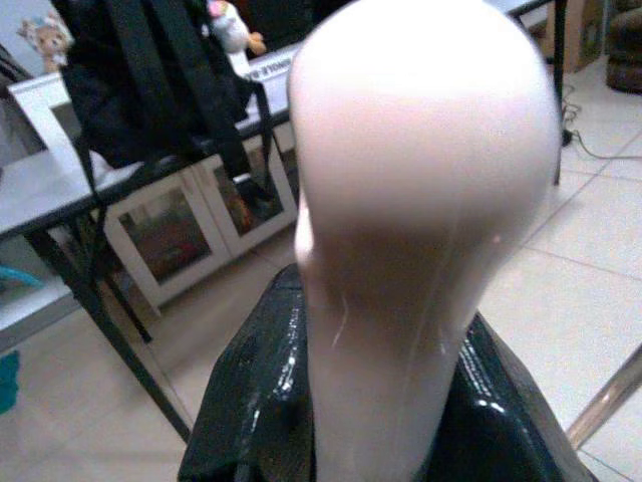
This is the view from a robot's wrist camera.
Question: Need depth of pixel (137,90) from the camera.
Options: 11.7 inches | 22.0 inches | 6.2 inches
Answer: 22.0 inches

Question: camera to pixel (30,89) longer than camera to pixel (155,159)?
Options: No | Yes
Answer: Yes

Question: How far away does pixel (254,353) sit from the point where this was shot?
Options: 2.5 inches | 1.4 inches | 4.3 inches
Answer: 2.5 inches

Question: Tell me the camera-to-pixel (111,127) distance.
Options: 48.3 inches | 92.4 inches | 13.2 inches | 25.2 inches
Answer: 25.2 inches

